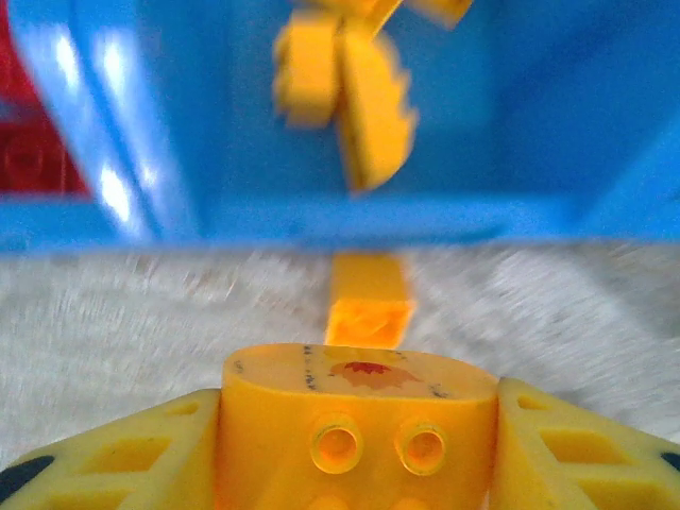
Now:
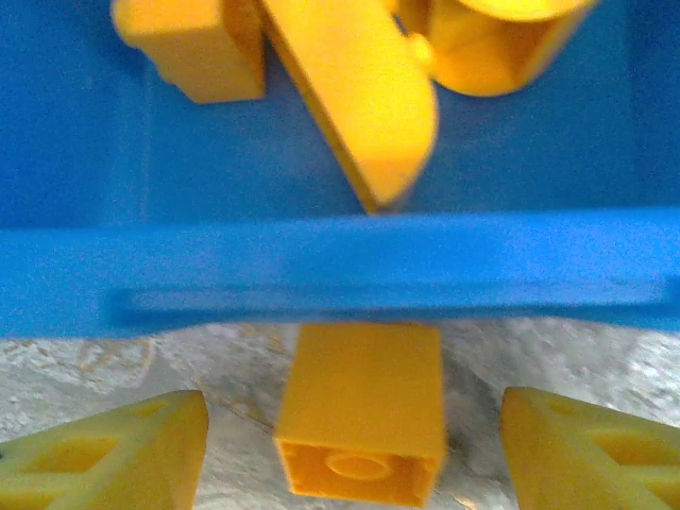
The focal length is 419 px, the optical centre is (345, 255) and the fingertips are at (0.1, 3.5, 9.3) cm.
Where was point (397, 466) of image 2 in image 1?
[389, 319]
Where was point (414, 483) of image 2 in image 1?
[394, 331]
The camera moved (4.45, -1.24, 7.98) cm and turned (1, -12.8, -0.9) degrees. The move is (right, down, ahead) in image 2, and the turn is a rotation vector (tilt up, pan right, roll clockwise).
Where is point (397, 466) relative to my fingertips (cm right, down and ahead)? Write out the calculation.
In image 1: (389, 319)
Lens distortion: small
Without the rotation = (389, 319) rotated by (-1, 12.8, 0.9) degrees = (487, 331)
Parallax in y = 331 - 466 = -135 px
Pixels from centre = 331 - 255 = 76 px
Depth = (focal length · move down - pixels from centre · move ahead) / parallax = (419 · (-1.24) - 76 · 7.98) / (-135) = (-519.56 - 606.48) / (-135) = -1126.04 / (-135) = 8.3 cm
Right of the camera = (x - centre x) · depth / focal length = (397 - 345) · 8.3 / 419 = 1.0 cm
Down from the camera = (y - centre y) · depth / focal length = (466 - 255) · 8.3 / 419 = 4.2 cm
From the fingertips = (right, down, depth) - fingertips = (1.0, 4.2, 8.3) - (0.1, 3.5, 9.3) = (0.9, 0.7, -1.0) cm
Between the fingers? yes
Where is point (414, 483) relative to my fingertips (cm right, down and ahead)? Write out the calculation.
In image 1: (394, 331)
Lens distortion: small
Without the rotation = (394, 331) rotated by (-1, 12.8, 0.9) degrees = (492, 344)
Parallax in y = 344 - 483 = -139 px
Pixels from centre = 344 - 255 = 89 px
Depth = (focal length · move down - pixels from centre · move ahead) / parallax = (419 · (-1.24) - 89 · 7.98) / (-139) = (-519.56 - 710.22) / (-139) = -1229.78 / (-139) = 8.8 cm
Right of the camera = (x - centre x) · depth / focal length = (414 - 345) · 8.8 / 419 = 1.4 cm
Down from the camera = (y - centre y) · depth / focal length = (483 - 255) · 8.8 / 419 = 4.8 cm
From the fingertips = (right, down, depth) - fingertips = (1.4, 4.8, 8.8) - (0.1, 3.5, 9.3) = (1.3, 1.3, -0.5) cm
Between the fingers? maybe
